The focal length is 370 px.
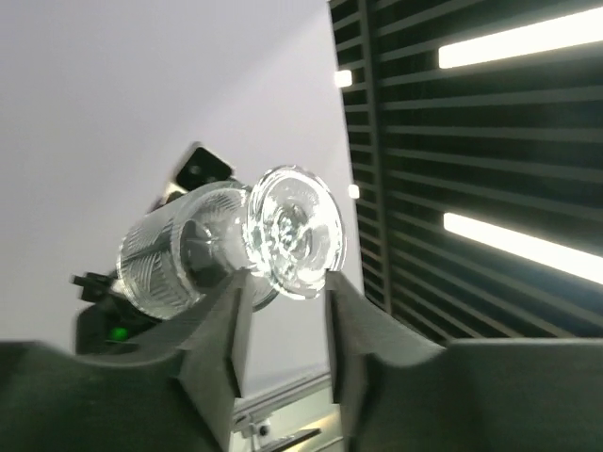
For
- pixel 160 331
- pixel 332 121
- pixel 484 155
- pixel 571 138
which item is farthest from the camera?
pixel 484 155

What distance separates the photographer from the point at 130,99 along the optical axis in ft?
2.136

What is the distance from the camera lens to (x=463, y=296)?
7.702ft

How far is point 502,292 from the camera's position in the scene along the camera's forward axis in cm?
205.9

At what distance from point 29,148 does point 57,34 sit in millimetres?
192

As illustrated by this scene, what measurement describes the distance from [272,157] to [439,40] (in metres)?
1.637

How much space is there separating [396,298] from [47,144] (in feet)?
8.985

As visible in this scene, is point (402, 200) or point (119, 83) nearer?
point (119, 83)

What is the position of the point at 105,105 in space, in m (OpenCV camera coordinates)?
(-0.348, -0.218, 0.640)

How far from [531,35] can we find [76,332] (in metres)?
1.875

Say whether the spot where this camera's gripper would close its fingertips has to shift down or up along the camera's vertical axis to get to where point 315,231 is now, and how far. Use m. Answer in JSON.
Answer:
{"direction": "up", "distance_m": 0.019}

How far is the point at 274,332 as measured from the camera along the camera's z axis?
0.864 metres

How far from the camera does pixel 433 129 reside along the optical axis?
213.6 cm

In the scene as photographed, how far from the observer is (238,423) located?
0.831 metres

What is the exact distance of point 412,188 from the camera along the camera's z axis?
247.2cm

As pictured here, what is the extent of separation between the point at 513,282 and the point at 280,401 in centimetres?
157.1

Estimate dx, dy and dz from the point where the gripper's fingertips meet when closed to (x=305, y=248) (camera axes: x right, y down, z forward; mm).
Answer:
(7, -12, 5)

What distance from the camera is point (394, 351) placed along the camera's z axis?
70mm

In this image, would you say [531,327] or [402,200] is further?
[402,200]

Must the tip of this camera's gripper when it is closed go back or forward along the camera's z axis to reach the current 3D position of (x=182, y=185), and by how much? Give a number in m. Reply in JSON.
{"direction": "forward", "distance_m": 0.179}

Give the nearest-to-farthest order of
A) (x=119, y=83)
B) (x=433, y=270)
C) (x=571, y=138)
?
(x=119, y=83), (x=571, y=138), (x=433, y=270)

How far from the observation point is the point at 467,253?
2.197m

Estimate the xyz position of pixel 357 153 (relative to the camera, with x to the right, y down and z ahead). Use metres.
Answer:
(0.415, -0.609, 2.898)

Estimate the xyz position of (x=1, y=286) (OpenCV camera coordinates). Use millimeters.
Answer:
(-534, 99, 643)

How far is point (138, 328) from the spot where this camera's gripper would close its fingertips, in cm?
25.3

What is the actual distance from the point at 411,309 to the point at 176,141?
8.261 feet

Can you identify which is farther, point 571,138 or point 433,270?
point 433,270
